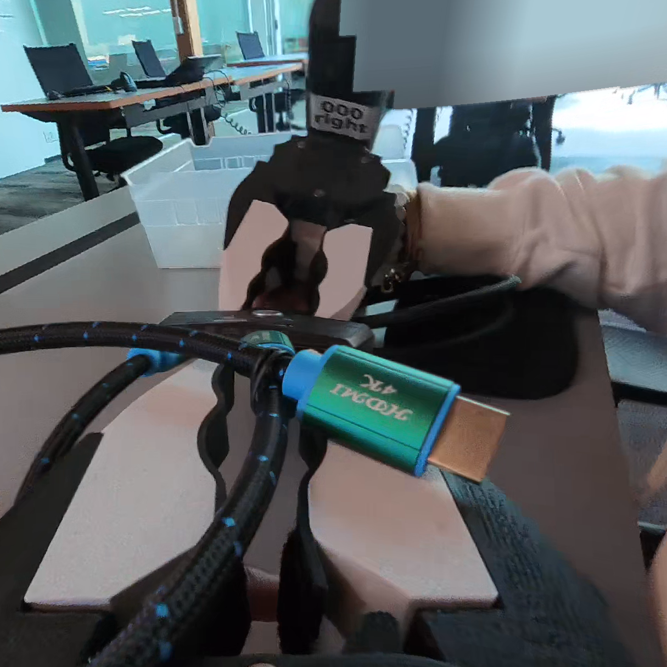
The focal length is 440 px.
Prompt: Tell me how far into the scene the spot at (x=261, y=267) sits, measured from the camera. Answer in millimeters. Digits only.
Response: 244

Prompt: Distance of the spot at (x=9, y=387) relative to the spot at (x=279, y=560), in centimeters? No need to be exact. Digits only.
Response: 25

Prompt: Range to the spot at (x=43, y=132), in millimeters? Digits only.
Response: 4831

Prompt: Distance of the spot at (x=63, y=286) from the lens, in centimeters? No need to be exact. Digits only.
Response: 46

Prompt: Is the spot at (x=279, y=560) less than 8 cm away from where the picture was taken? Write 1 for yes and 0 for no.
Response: 0

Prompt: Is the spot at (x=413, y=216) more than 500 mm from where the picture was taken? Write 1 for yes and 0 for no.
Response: 0

